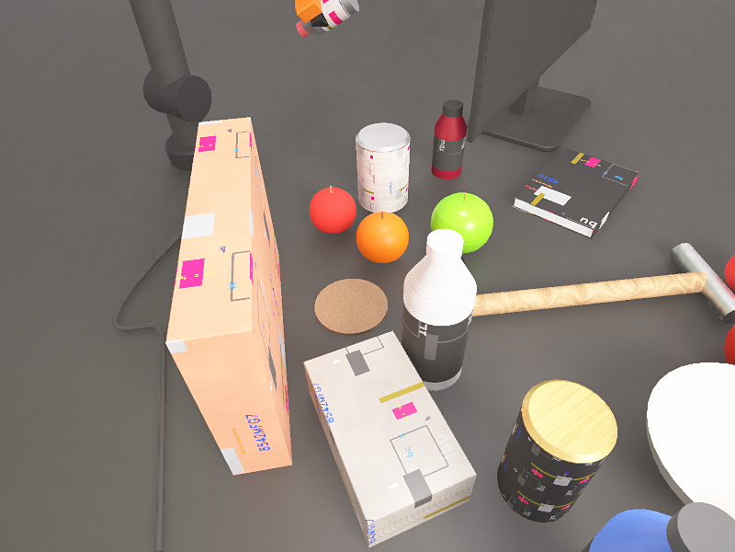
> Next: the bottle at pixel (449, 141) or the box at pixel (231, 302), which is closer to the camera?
In this photo, of the bottle at pixel (449, 141) and the box at pixel (231, 302), the one closer to the camera is the box.
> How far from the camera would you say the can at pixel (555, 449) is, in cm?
The can at pixel (555, 449) has a depth from the camera of 34 cm.
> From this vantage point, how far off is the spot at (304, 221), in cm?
The spot at (304, 221) appears at a camera distance of 71 cm.
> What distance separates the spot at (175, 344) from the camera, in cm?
From where the picture was taken, the spot at (175, 344) is about 31 cm away.
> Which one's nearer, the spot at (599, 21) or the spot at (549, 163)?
The nearer to the camera, of the spot at (599, 21) and the spot at (549, 163), is the spot at (549, 163).
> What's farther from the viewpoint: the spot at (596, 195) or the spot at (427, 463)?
Of the two, the spot at (596, 195) and the spot at (427, 463), the farther is the spot at (596, 195).
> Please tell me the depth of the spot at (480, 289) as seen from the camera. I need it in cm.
Along the camera's viewing axis, the spot at (480, 289) is 61 cm out.
